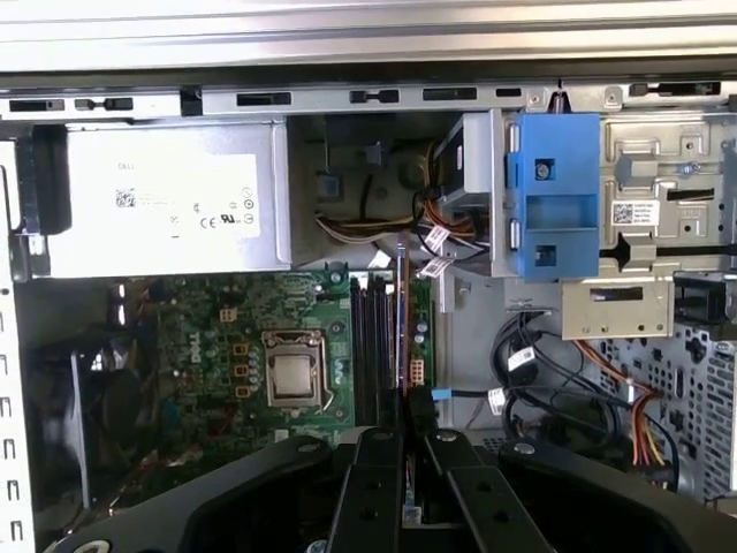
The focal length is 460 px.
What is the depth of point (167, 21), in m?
0.212
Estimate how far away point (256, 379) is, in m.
0.386
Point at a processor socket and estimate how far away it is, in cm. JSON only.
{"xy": [297, 379], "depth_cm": 38.8}
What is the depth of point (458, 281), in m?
0.402
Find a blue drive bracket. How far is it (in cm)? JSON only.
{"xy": [554, 169], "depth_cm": 22.8}
